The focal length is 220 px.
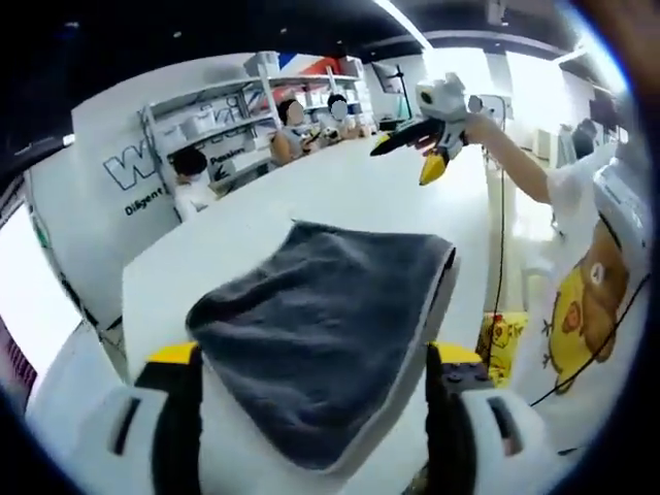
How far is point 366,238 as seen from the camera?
39.8 cm

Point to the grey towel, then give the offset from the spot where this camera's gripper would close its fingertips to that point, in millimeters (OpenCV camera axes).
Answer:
[320,320], offset (-3, 45, 155)

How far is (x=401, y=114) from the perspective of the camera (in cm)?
200.2

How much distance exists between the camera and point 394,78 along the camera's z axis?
1788 mm

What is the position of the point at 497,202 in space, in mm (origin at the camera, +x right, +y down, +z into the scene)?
(2142, -571, 2009)

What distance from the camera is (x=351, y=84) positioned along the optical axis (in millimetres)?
4203

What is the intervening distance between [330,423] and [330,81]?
15.704ft

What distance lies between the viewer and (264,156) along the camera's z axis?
2.593 metres

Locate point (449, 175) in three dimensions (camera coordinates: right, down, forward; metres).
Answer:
(0.431, -0.252, 0.632)

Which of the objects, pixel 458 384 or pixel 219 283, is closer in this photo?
pixel 458 384

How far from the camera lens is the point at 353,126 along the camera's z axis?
6.002ft

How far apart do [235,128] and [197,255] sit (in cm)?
320.0

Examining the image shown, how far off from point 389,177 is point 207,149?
296.9cm

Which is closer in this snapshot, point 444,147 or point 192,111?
point 444,147

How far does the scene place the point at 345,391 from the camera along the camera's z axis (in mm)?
177

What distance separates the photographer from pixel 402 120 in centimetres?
203.3

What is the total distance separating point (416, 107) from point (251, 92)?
175.47 inches

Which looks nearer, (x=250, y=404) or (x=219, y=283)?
(x=250, y=404)
